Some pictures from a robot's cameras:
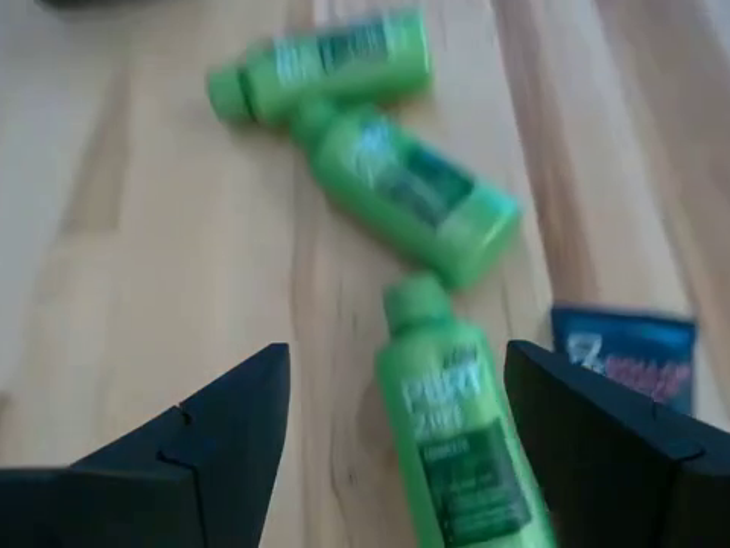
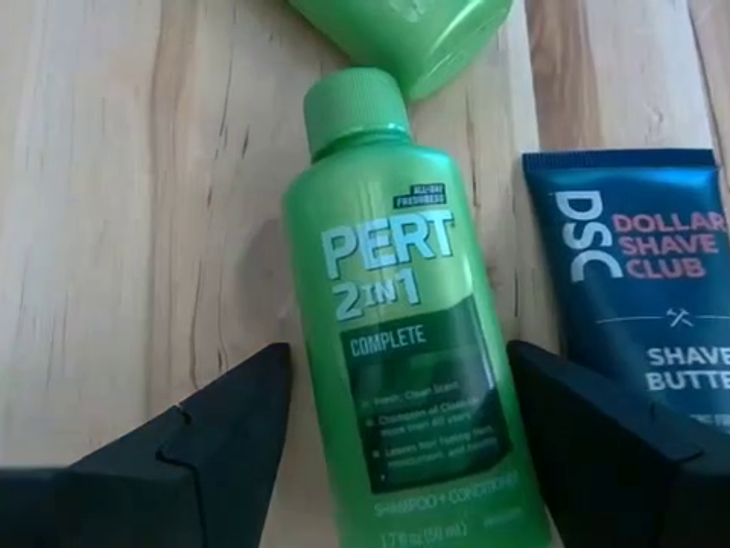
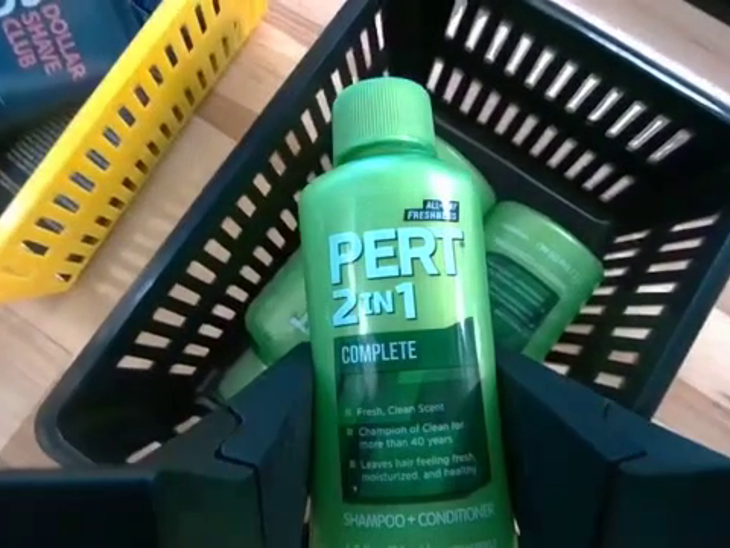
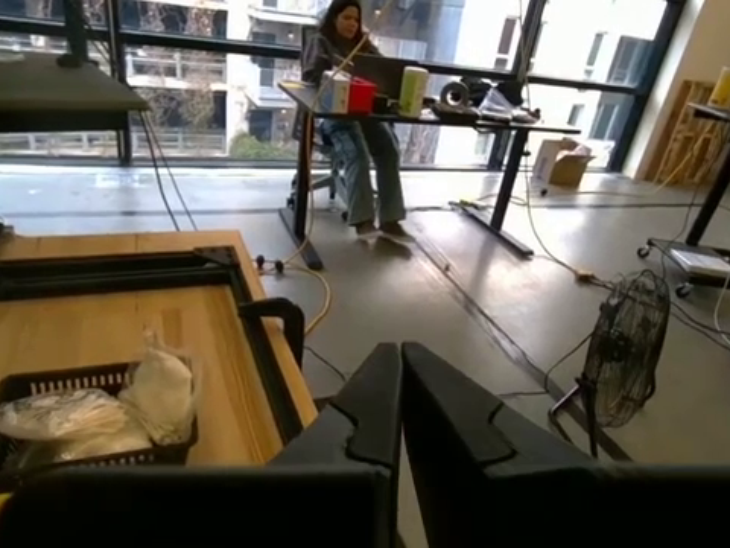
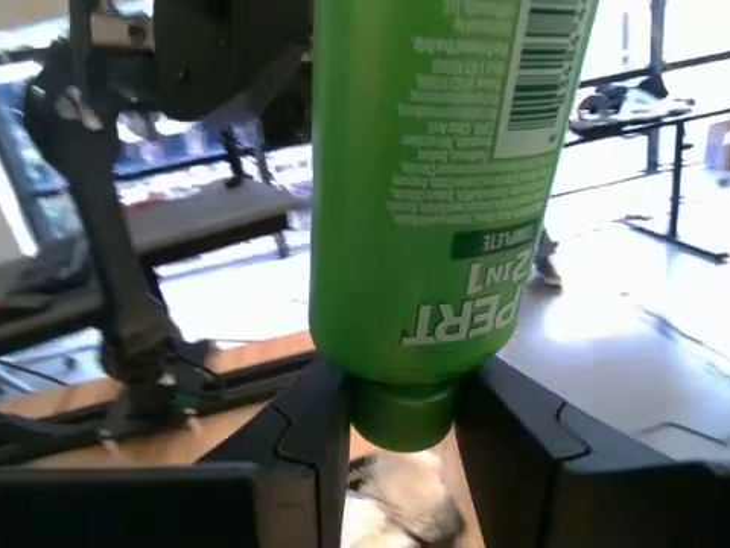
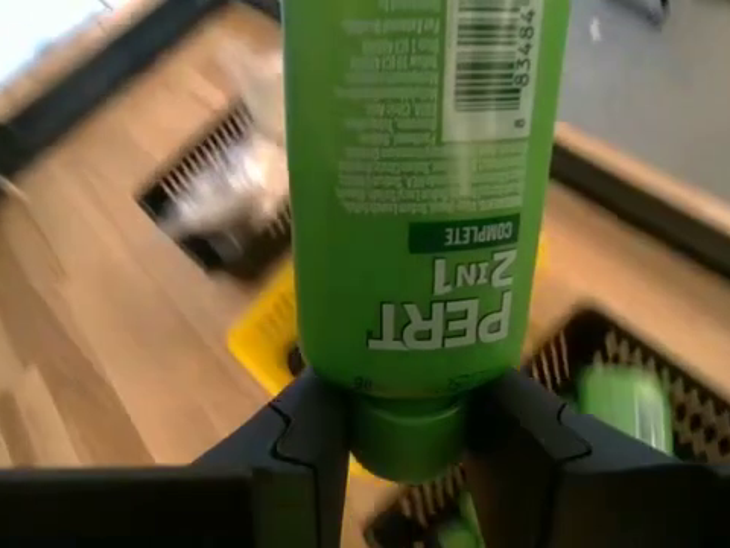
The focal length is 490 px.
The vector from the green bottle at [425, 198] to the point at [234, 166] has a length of 10.9 inches.
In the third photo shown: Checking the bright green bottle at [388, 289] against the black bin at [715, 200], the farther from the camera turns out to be the black bin.
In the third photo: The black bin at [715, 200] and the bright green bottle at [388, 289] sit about 3.9 inches from each other.
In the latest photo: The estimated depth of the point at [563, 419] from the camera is 2.7 inches.
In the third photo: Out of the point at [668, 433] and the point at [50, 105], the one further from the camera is the point at [50, 105].
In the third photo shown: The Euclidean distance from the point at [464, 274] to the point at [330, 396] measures 1.3 inches.
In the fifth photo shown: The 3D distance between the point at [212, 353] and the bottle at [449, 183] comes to 30.1 inches.
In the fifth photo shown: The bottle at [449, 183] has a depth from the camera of 2.7 inches.
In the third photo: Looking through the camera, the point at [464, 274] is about 3.6 inches away.
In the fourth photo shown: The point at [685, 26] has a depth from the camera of 176.5 inches.
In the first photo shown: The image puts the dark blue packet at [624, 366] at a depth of 6.3 inches.
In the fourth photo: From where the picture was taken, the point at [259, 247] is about 104.6 inches away.
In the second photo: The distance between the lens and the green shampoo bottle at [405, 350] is 3.2 inches.
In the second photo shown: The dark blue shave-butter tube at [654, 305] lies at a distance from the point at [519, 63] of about 2.6 inches.
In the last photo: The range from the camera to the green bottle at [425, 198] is 2.7 inches.
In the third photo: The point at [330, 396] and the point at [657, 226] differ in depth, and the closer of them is the point at [330, 396].
